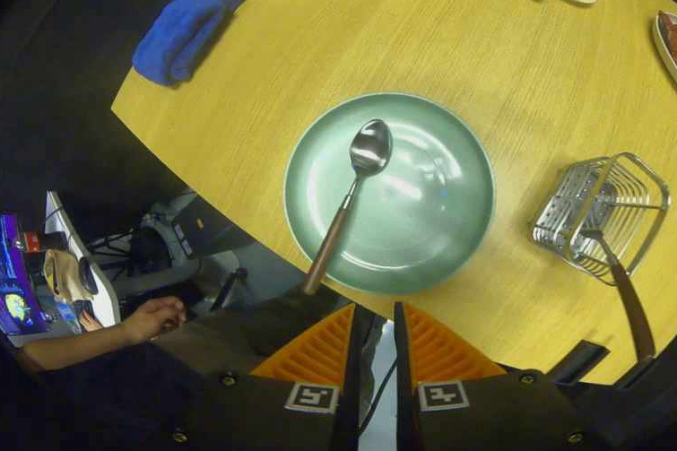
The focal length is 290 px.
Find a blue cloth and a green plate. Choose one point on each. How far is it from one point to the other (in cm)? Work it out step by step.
Blue cloth: pixel (186, 33), depth: about 28.4 cm
Green plate: pixel (429, 217), depth: about 29.0 cm
Gap across the image: about 43.1 cm
Depth gap = 29.0 - 28.4 = 0.6 cm
Distance = sqrt(gap across the image^2 + depth gap^2) = sqrt(43.1^2 + 0.6^2) = 43.1 cm
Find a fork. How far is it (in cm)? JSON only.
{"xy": [622, 289], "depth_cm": 15.3}
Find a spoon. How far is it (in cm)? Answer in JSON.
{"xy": [363, 169], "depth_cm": 29.4}
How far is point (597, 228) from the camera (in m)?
0.250
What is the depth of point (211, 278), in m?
1.212
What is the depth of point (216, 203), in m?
0.342
